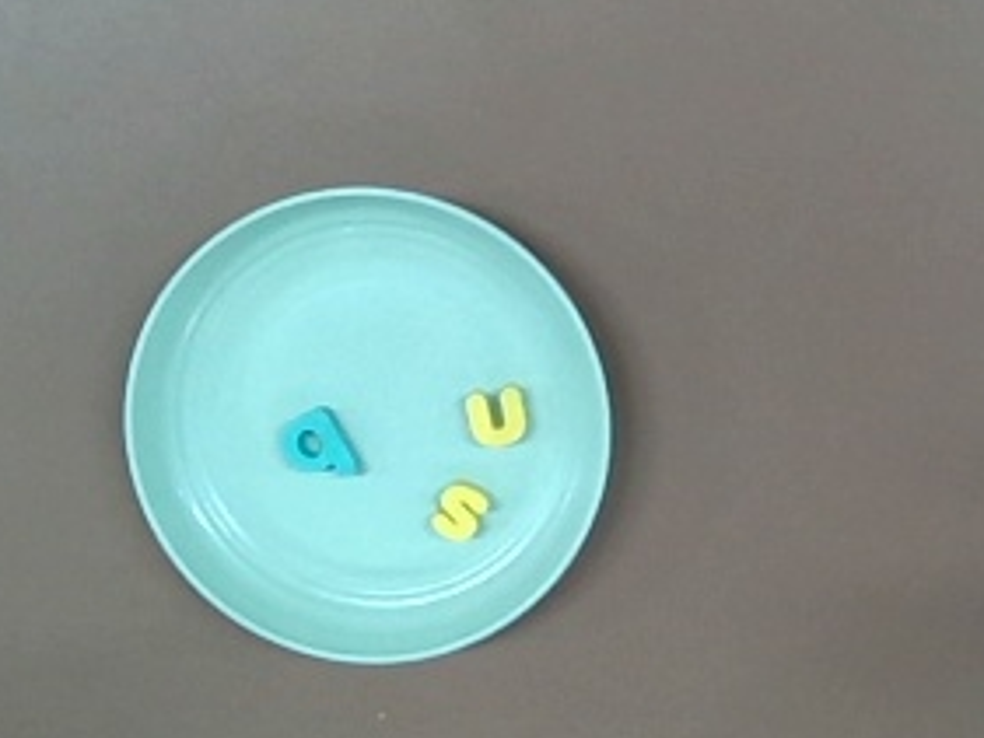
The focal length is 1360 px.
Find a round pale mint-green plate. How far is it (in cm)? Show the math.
Pixel: (379, 309)
Edge pixels: (196, 254), (538, 595)
Size in pixels = √((538 − 196)² + (595 − 254)²) = 483 px
True size ≈ 19.6 cm
Distance = focal length × true size / size in pixels = 1360 × 19.6 / 483 = 55.2 cm
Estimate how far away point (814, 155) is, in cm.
55.8
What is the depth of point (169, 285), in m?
0.570
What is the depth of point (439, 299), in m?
0.563
